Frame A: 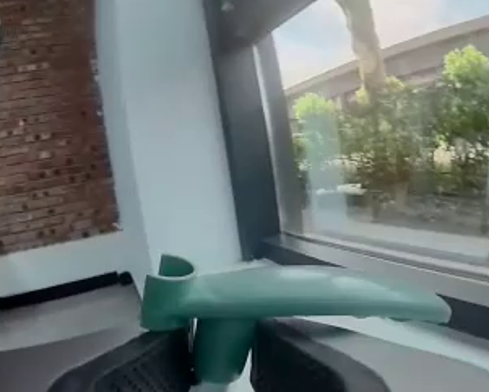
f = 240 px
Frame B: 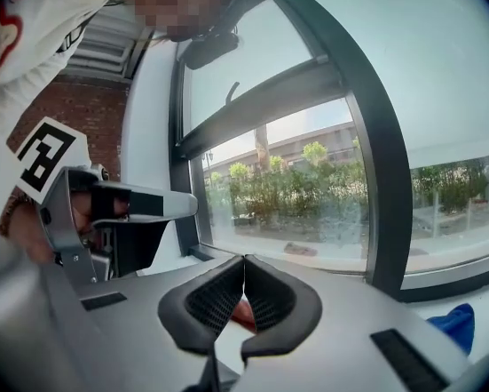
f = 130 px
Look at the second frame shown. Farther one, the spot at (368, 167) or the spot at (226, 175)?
The spot at (226, 175)
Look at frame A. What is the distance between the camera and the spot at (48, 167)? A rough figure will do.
Around 124 cm
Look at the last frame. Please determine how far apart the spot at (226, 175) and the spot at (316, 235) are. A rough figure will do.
Around 48 cm
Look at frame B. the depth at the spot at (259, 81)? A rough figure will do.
Around 40 cm
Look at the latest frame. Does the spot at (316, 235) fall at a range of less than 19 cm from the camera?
No
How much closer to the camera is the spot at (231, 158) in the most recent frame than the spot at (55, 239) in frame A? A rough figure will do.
65 cm
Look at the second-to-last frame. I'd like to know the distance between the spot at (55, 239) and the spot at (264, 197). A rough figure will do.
Around 140 cm
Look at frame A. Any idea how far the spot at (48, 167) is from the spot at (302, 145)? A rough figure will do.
Around 149 cm
